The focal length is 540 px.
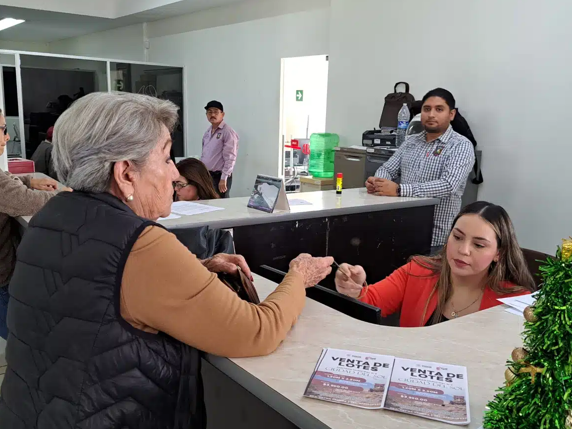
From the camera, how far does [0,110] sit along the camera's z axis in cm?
256

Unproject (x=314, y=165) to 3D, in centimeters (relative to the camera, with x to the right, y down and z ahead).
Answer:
(35, -60, 653)

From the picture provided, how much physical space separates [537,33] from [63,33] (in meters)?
11.5

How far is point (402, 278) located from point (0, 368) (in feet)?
8.12

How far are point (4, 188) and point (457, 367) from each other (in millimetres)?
1966

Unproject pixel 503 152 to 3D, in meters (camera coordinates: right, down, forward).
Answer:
(1.77, -0.51, 4.33)

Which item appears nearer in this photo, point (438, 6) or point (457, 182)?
point (457, 182)

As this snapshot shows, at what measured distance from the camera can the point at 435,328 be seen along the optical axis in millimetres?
1435

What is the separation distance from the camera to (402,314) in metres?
2.17

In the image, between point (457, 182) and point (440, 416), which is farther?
point (457, 182)

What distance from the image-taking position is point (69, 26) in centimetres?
1124

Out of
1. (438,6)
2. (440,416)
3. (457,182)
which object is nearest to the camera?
(440,416)

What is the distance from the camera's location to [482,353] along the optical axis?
1.28m

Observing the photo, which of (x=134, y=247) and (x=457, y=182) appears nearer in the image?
(x=134, y=247)

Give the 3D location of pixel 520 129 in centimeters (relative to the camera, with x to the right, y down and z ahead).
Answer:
(185, -66, 418)

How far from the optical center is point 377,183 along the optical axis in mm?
3613

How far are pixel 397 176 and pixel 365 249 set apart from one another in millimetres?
979

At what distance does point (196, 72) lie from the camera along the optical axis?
8.42m

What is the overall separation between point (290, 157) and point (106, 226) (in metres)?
5.87

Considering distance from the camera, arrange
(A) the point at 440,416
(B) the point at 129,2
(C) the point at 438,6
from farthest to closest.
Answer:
(B) the point at 129,2 > (C) the point at 438,6 > (A) the point at 440,416

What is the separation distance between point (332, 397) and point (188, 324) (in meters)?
0.32

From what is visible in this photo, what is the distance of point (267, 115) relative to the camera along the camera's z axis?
279 inches

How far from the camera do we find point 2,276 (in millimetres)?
2311
